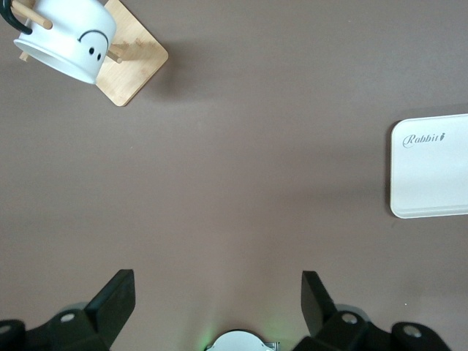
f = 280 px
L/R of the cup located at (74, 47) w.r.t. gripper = Left
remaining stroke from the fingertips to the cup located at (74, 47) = 18.9cm
